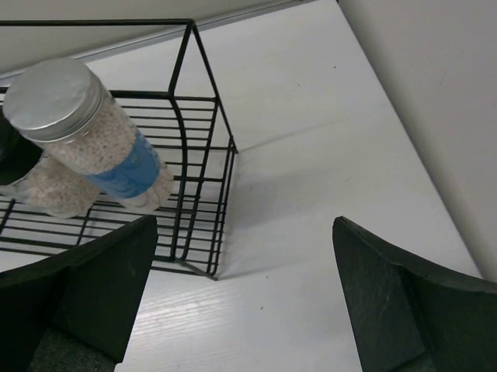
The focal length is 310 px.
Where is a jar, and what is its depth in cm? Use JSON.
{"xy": [57, 104], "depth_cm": 17.9}
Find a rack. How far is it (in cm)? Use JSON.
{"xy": [182, 125], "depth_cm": 25.6}
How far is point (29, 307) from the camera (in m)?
0.067
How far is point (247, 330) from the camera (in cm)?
38.6
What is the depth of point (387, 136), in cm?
46.6
